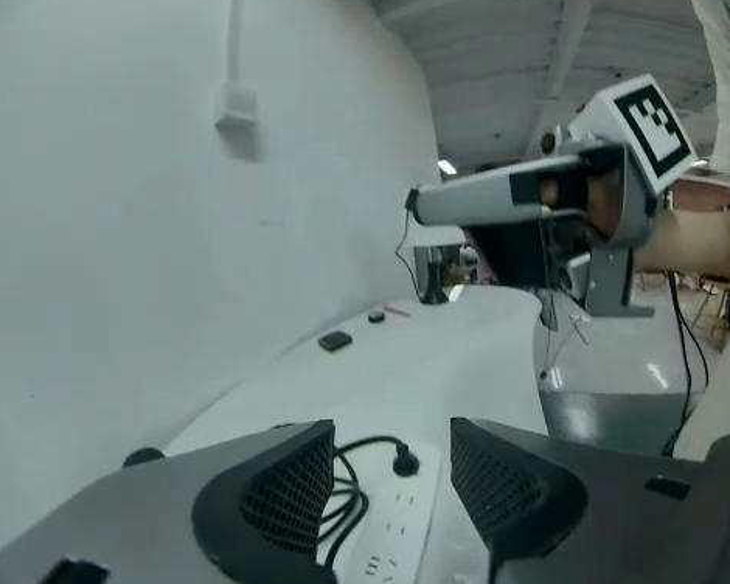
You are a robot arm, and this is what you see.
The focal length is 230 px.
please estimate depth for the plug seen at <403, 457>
about 21.3 cm
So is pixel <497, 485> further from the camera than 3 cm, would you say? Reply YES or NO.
YES
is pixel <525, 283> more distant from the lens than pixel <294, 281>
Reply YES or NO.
NO
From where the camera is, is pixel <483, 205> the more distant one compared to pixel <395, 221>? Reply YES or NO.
NO
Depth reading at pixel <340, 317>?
about 75.8 cm
